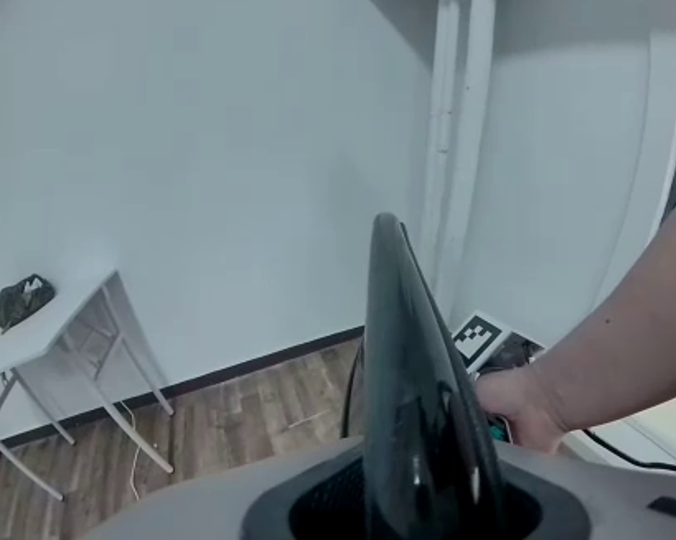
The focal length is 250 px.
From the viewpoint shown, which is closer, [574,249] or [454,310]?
[574,249]

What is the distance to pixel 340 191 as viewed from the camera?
1.285 metres

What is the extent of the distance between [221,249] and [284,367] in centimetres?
74.5

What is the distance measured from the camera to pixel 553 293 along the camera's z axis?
75.9cm

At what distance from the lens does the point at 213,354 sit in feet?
4.348

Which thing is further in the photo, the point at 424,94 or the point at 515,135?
the point at 424,94

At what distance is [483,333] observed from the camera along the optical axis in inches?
8.46

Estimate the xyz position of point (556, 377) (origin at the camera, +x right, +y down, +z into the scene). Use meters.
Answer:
(0.167, 0.081, 0.133)

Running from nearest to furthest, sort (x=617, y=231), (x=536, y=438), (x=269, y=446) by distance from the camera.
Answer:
(x=536, y=438), (x=617, y=231), (x=269, y=446)

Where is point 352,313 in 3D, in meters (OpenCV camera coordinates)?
(0.082, 0.272, 1.567)

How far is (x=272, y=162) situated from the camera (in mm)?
1143

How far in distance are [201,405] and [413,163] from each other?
1748mm

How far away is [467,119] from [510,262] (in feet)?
2.091

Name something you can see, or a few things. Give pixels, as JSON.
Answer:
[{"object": "white table", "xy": [23, 326]}]

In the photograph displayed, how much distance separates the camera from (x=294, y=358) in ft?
4.944

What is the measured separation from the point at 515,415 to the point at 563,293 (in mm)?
915

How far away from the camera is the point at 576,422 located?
0.110 meters

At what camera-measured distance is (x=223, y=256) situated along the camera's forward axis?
1.205 metres
